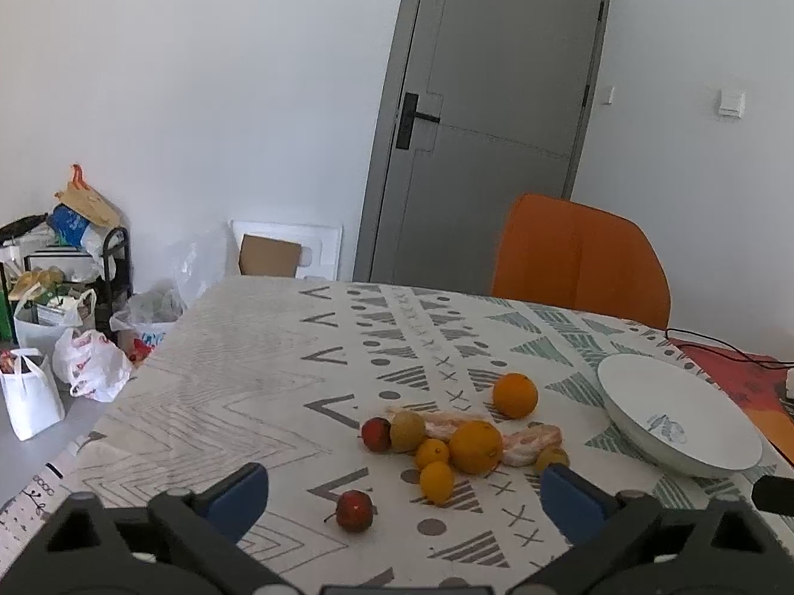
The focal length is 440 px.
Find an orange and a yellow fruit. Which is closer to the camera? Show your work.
Orange: at (514, 391), depth: about 38.3 cm
Yellow fruit: at (477, 442), depth: about 30.3 cm
Comparison: 30.3 < 38.3
Closer to the camera: yellow fruit
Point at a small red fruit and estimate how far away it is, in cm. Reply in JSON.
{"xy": [375, 431], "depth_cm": 31.4}
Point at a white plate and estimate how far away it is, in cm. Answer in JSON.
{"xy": [675, 415], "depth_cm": 43.5}
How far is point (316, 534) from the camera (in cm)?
24.2
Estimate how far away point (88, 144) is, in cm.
133.2
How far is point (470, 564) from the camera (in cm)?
24.4
